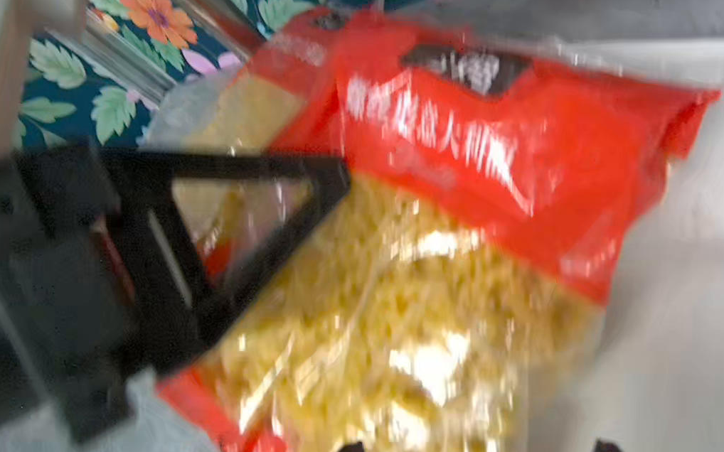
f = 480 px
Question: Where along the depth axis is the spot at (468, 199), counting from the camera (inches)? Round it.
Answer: 7 in

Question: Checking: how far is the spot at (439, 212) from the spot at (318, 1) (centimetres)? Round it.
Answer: 45 cm

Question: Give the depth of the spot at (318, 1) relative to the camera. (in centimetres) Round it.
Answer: 55 cm

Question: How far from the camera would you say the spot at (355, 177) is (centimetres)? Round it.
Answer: 20 cm

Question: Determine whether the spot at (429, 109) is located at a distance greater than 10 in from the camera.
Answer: no

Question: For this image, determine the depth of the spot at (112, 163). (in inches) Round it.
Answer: 6 in

